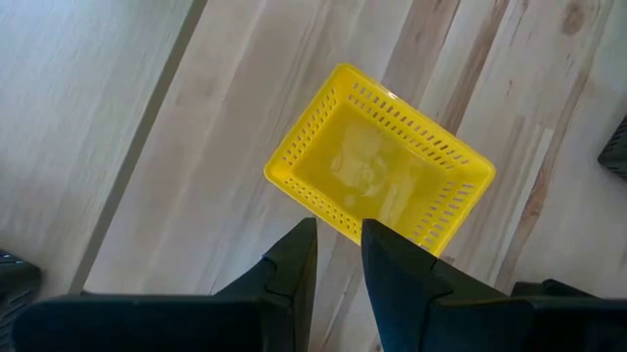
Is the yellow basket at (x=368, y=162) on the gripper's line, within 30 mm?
no
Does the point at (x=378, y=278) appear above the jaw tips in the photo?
no
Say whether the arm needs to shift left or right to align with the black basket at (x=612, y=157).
right
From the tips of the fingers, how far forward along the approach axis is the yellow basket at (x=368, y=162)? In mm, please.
roughly 198 mm
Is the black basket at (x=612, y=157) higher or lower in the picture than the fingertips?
higher
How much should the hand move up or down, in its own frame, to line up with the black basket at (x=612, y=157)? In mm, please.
24 mm down
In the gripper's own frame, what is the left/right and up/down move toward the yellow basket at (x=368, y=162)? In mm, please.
40 mm right / 35 mm down
